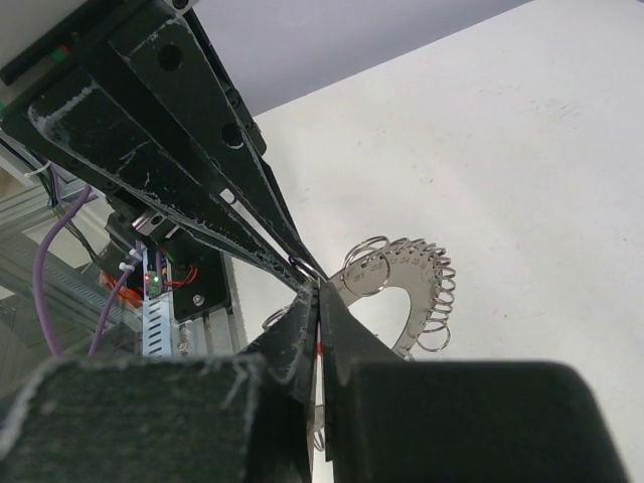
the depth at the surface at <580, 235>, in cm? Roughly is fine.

Approximately 40 centimetres.

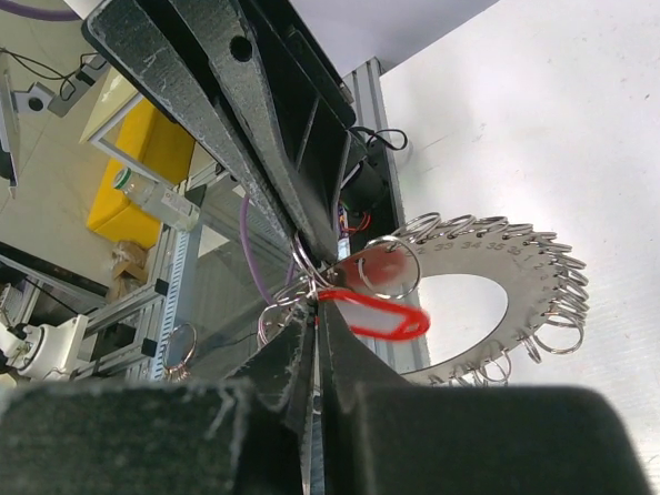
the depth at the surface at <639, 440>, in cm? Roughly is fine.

Approximately 31 centimetres.

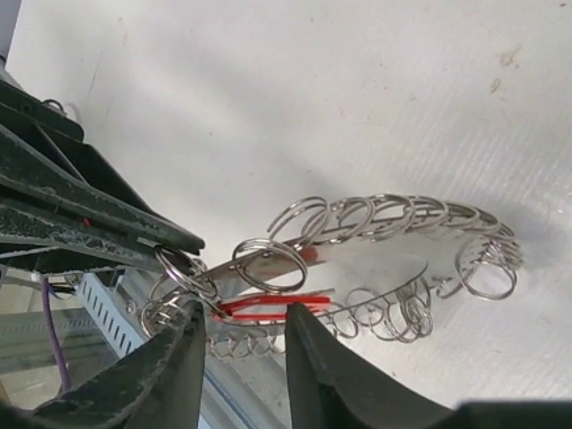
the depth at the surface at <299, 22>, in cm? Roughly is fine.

Approximately 33 centimetres.

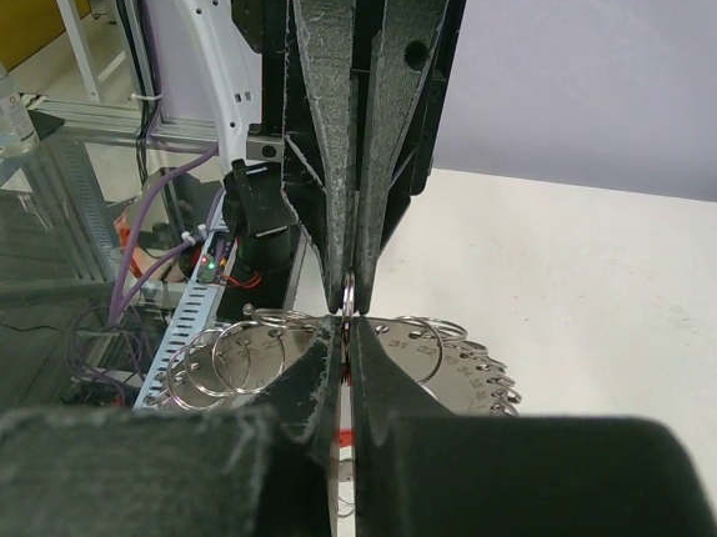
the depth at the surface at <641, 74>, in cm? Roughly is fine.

Approximately 70 centimetres.

